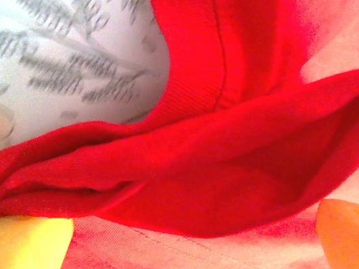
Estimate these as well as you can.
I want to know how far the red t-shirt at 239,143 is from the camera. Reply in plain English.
Along the camera's viewing axis, the red t-shirt at 239,143 is 9.7 cm out.
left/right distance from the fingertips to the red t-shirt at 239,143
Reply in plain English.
The left/right gap between the gripper fingers and the red t-shirt at 239,143 measures 1.7 cm to the right.
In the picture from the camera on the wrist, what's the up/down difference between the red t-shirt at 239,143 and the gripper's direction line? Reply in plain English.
According to the wrist camera, the red t-shirt at 239,143 sits relative to the claw's center line at 2.1 cm up.
